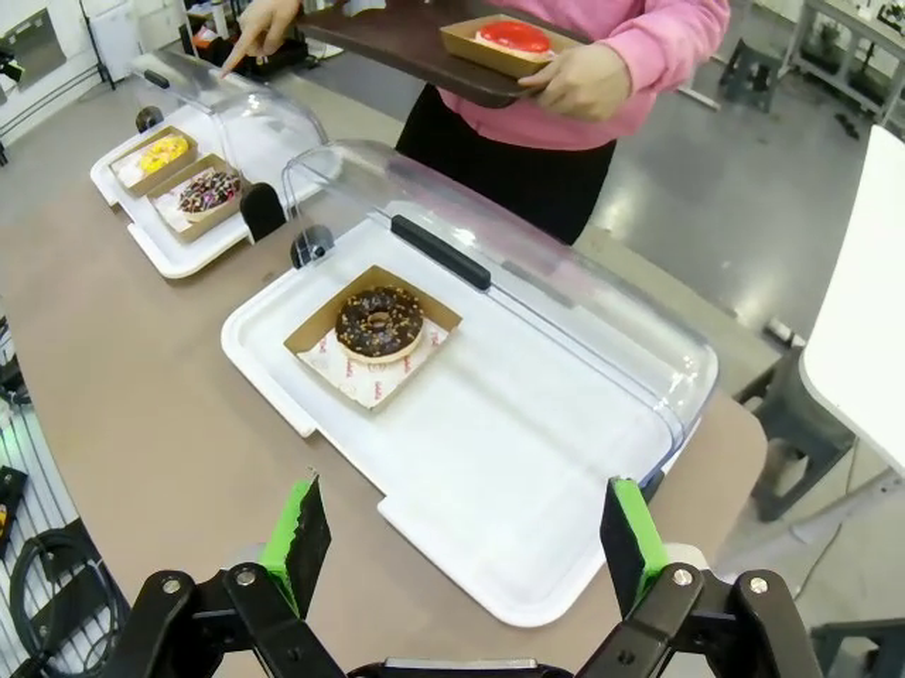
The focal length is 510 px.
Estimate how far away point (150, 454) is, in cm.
47.5
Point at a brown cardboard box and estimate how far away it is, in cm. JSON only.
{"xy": [231, 205], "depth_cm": 64.8}
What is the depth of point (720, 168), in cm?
226.4
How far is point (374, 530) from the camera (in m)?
0.44
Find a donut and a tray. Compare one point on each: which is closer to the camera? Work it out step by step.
Donut: pixel (382, 318), depth ≈ 53.6 cm
Tray: pixel (491, 469), depth ≈ 46.8 cm
Depths: 46.8 < 53.6
Closer to the camera: tray
